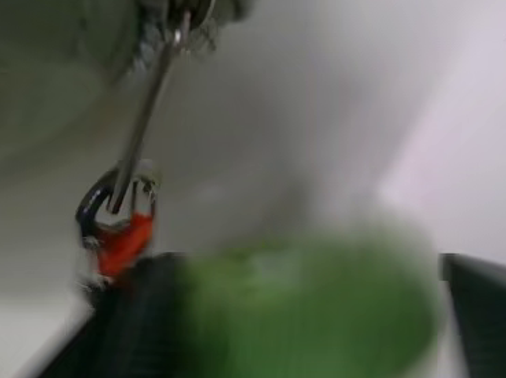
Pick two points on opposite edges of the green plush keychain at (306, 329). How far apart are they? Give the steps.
Physical span ≈ 4.3 cm
Edges: (181, 343), (435, 315)
Apparent span = √((435 - 181)² + (343 - 315)²) = 256 px
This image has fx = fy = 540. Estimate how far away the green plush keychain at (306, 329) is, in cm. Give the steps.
Distance = focal length · physical span / apparent span = 540 · 4.3 / 256 = 9.1 cm
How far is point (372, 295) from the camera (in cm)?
9.0
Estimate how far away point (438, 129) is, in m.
0.168
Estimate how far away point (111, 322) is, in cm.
7.5
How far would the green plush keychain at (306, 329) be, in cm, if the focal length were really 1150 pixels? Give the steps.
Distance = focal length · physical span / apparent span = 1150 · 4.3 / 256 = 19.3 cm
